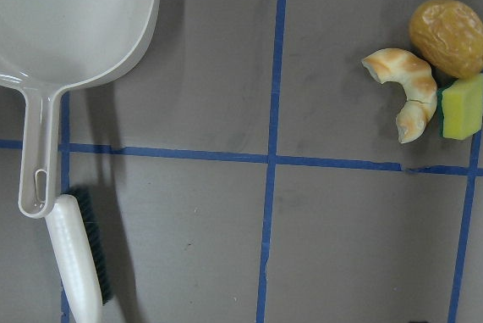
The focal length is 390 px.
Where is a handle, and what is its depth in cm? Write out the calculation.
Position in the image: (40, 140)
Edge pixels: (36, 217), (41, 92)
Size in pixels = √((41 − 36)² + (217 − 92)²) = 125 px
Physical size ≈ 12.7 cm
Distance from the camera = focal length × physical size ÷ size in pixels = 390 × 12.7 ÷ 125 = 39.6 cm
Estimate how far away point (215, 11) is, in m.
0.440
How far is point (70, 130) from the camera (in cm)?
45.9
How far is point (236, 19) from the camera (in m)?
0.441
